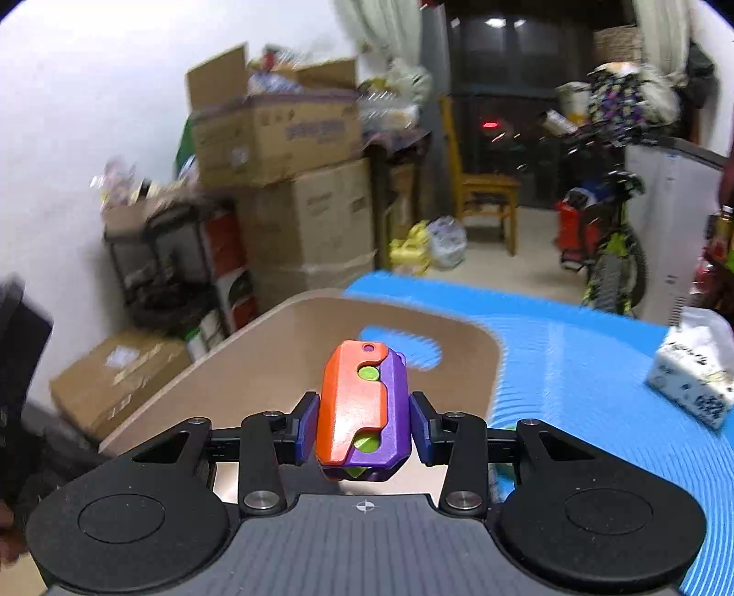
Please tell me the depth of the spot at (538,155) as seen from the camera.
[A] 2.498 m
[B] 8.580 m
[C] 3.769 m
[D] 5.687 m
[A] 2.498 m

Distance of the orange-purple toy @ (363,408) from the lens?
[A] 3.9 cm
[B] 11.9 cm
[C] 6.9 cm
[B] 11.9 cm

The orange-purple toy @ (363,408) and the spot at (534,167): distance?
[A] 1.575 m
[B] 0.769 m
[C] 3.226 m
[C] 3.226 m

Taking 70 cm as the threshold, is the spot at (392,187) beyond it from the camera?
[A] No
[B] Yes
[B] Yes

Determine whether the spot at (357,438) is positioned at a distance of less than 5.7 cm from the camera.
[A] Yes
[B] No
[B] No

